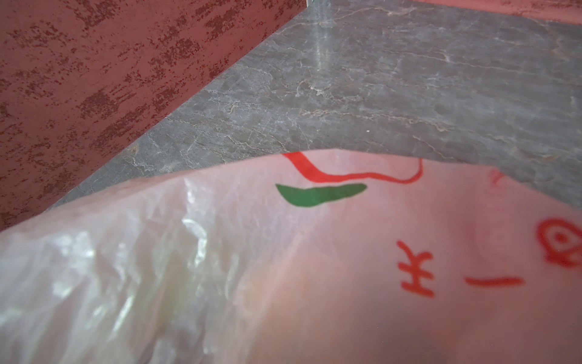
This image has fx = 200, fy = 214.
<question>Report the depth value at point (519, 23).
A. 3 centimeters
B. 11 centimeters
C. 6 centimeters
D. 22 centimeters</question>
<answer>D.</answer>
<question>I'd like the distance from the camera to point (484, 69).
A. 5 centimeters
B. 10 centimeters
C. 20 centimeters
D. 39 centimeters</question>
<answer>C.</answer>
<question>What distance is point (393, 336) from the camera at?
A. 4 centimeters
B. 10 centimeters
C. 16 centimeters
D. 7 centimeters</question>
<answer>D.</answer>
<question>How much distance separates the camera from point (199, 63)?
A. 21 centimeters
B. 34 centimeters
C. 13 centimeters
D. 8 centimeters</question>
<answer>B.</answer>
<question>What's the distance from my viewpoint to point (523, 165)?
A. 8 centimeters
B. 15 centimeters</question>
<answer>B.</answer>
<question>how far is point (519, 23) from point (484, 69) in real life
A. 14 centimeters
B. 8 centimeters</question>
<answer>B.</answer>
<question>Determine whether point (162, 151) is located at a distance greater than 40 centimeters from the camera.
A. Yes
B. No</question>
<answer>B.</answer>
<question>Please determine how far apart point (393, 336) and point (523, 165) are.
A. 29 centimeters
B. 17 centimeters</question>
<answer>B.</answer>
